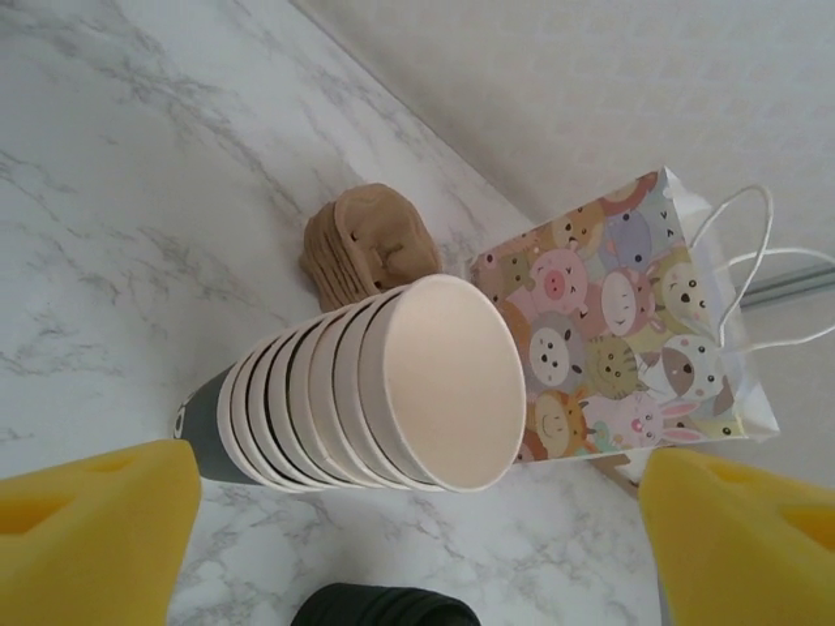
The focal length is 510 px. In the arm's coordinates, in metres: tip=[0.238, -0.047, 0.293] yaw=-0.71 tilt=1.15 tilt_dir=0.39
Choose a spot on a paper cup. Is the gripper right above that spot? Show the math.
Paper cup: at (441, 381)
Where the gripper would land: (49, 512)
Error right in the image ≈ 0.093 m
Error up in the image ≈ 0.055 m
Image right, in the arm's axes = (cos(yaw), sin(yaw)) = (cos(-0.71), sin(-0.71)) = (0.758, -0.652)
Image up, in the arm's axes = (-sin(yaw), cos(yaw)) = (0.652, 0.758)
Move = error right × image right + error up × image up = 0.093 × (0.758, -0.652) + 0.055 × (0.652, 0.758) = (0.106, -0.019) m
Goal = tip + move = (0.238, -0.047) + (0.106, -0.019) = (0.344, -0.066) m
Distance to move = √(0.106² + (-0.019)²) = 0.108 m
Lined up (within 0.02 m)? 0.108 ≥ 0.02, so no
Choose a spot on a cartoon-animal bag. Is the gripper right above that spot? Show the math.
Cartoon-animal bag: at (598, 296)
Where the gripper would land: (49, 512)
Error right in the image ≈ 0.298 m
Error up in the image ≈ 0.175 m
Image right, in the arm's axes = (cos(yaw), sin(yaw)) = (cos(-0.71), sin(-0.71)) = (0.758, -0.652)
Image up, in the arm's axes = (-sin(yaw), cos(yaw)) = (0.652, 0.758)
Move = error right × image right + error up × image up = 0.298 × (0.758, -0.652) + 0.175 × (0.652, 0.758) = (0.340, -0.062) m
Goal = tip + move = (0.238, -0.047) + (0.340, -0.062) = (0.578, -0.109) m
Distance to move = √(0.340² + (-0.062)²) = 0.346 m
Lined up (within 0.02 m)? 0.346 ≥ 0.02, so no
